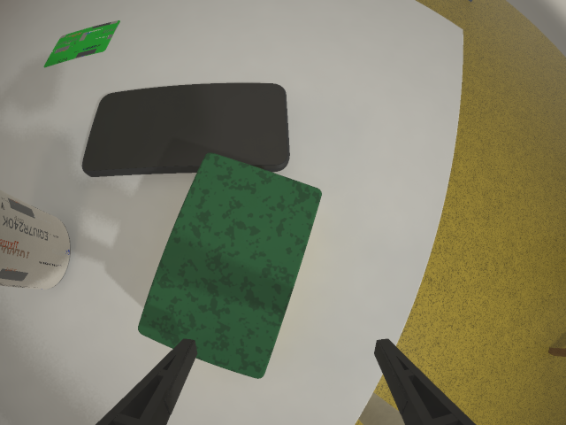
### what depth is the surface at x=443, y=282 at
85.3 centimetres.

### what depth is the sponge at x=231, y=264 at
12.3 centimetres.

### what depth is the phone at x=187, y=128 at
17.1 centimetres.

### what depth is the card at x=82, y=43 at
19.6 centimetres.

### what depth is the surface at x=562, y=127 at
131.1 centimetres.

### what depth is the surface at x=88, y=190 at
16.0 centimetres.

